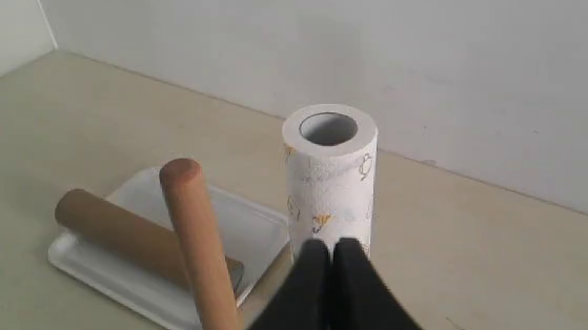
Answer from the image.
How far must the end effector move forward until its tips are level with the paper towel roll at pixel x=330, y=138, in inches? 13.6 inches
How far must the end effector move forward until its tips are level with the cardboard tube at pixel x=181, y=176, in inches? 6.9 inches
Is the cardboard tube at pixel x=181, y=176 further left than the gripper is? yes
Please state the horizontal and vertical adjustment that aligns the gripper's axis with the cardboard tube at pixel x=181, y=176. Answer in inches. left by 3.4 inches / down by 2.1 inches
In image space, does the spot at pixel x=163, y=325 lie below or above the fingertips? below
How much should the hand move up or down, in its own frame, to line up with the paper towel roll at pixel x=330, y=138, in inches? down by 3.7 inches
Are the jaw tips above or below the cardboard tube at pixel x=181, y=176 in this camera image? below
